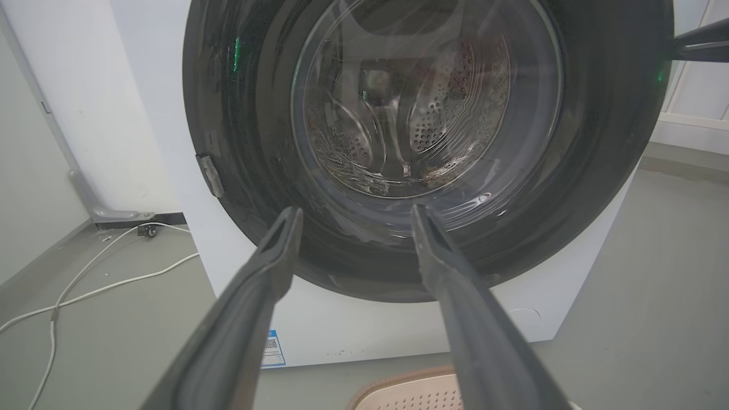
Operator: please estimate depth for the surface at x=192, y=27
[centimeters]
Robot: 23.6 centimeters
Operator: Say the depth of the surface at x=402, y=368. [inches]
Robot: 21.0 inches
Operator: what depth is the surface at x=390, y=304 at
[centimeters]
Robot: 45.8 centimeters
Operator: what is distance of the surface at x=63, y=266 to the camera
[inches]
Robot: 33.4 inches
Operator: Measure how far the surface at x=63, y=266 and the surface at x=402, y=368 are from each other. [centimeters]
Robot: 109.6 centimeters
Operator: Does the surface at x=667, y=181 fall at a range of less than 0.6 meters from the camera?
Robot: no
